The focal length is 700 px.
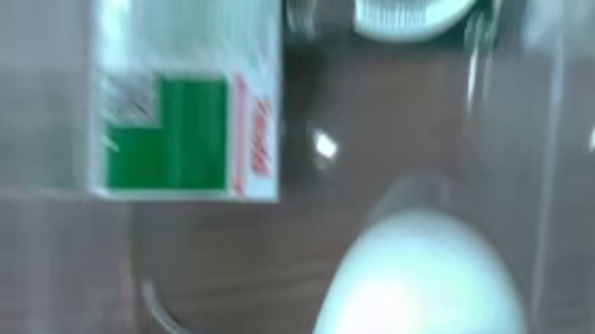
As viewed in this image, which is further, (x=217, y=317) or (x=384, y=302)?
(x=217, y=317)

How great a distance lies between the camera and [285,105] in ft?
0.768

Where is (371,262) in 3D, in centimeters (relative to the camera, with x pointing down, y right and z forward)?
(1.3, 1.1, 9.9)

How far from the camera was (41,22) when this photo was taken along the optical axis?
0.230 m

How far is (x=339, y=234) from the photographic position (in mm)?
241

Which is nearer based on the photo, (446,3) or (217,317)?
(446,3)

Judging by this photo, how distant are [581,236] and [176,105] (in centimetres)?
14.7

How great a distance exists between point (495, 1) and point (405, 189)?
7.1 centimetres

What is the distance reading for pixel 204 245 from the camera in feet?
0.794

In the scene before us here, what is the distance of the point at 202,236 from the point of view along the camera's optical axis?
24.1 centimetres

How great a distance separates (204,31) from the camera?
204 mm

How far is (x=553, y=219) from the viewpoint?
240 mm

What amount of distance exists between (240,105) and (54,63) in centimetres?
6.5

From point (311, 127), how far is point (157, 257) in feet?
0.218

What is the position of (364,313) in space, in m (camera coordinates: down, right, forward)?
(0.019, 0.009, 0.093)

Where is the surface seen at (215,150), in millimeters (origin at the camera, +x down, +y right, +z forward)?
(-5, -23, 210)

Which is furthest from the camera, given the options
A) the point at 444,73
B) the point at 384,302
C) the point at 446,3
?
the point at 444,73

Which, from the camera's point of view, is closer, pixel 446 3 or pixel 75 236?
pixel 446 3

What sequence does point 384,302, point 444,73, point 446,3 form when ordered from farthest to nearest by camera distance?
point 444,73 → point 446,3 → point 384,302

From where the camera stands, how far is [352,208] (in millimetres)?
240

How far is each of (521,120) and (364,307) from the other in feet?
0.529

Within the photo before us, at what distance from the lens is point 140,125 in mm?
209

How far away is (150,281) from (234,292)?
1.07 inches
